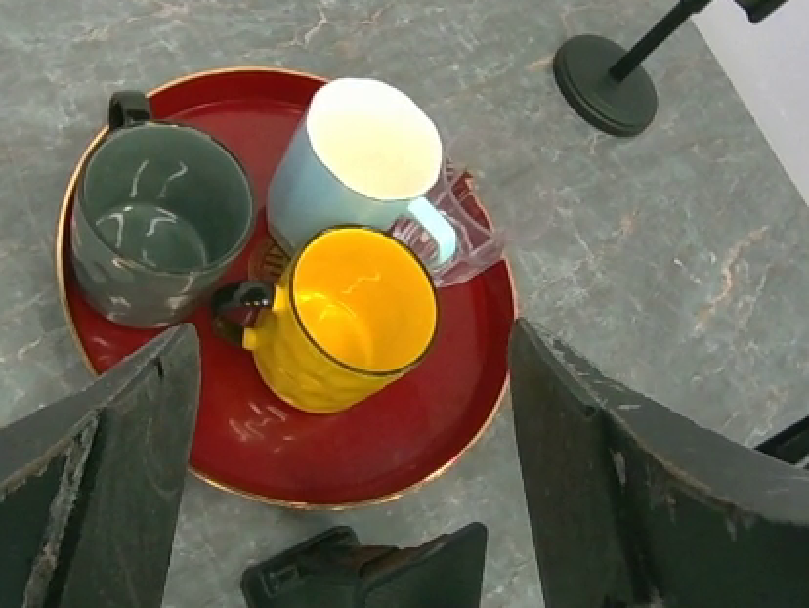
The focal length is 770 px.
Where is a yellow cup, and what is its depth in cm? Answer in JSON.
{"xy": [344, 327], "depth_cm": 48.5}
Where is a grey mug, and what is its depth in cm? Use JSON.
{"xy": [163, 223], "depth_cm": 45.3}
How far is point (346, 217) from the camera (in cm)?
42.8
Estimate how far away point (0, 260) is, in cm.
43.0
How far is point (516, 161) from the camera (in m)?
0.640
